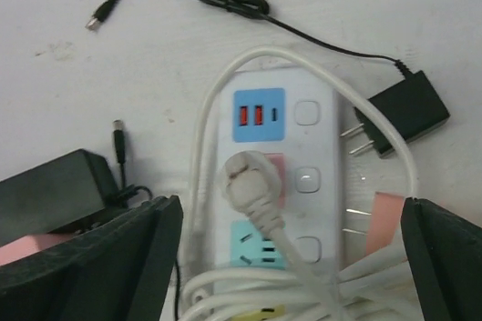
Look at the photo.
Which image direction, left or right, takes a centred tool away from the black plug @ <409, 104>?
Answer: Left
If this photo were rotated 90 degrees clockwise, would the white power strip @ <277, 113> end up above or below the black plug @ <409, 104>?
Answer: Above
